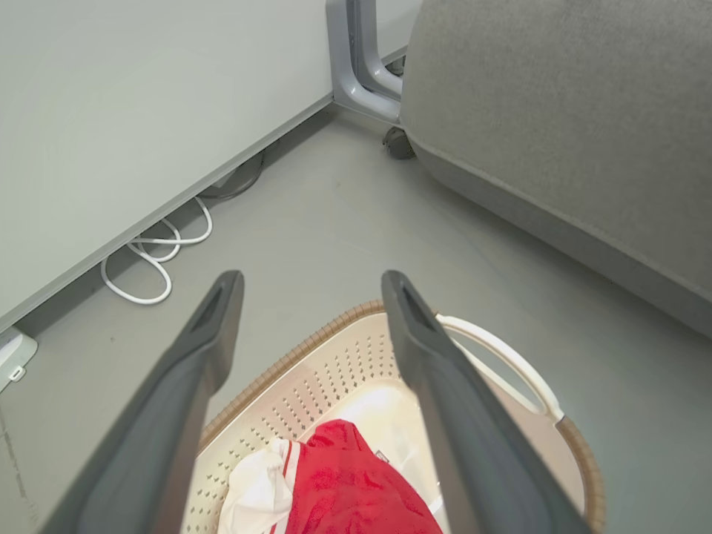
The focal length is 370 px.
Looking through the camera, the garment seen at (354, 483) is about 33.1 centimetres away.
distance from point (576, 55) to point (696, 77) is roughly 8.8 centimetres
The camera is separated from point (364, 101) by 66.1 centimetres.
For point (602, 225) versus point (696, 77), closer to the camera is point (696, 77).
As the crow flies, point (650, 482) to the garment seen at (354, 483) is 30.3 centimetres.
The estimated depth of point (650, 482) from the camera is 38.1 centimetres.
